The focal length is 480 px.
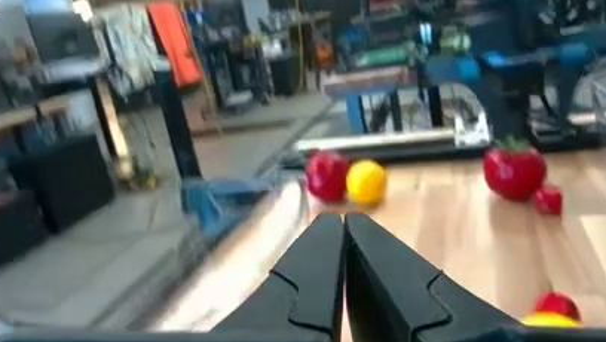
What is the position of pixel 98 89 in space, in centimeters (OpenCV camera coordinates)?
(-172.7, -68.7, 402.7)

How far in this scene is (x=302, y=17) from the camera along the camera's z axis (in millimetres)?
4753

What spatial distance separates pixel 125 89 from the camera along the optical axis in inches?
165.73

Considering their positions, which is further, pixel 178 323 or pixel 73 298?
pixel 73 298

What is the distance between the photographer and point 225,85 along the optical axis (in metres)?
5.018

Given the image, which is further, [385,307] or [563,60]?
[563,60]

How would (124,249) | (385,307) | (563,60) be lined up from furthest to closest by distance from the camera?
1. (124,249)
2. (563,60)
3. (385,307)

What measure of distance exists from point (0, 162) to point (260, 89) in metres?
2.493

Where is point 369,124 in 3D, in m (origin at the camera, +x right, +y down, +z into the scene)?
(0.265, -0.190, 1.932)

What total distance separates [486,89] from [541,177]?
0.455 feet

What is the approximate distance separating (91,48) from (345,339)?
420.2cm

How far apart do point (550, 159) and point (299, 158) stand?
15.27 inches

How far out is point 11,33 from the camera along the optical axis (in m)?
3.885

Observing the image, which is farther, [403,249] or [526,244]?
[526,244]

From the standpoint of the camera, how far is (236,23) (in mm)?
4817

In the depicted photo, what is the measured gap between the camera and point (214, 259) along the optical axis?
0.568 m

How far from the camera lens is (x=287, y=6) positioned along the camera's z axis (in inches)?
186.40

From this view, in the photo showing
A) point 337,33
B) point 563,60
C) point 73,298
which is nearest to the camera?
point 563,60

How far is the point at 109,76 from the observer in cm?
411.3

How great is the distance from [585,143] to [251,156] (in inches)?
130.73

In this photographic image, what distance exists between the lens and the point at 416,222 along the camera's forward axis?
1.826 ft

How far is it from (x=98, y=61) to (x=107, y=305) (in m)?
2.485

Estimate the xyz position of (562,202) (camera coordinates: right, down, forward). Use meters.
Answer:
(0.276, 0.034, 0.513)
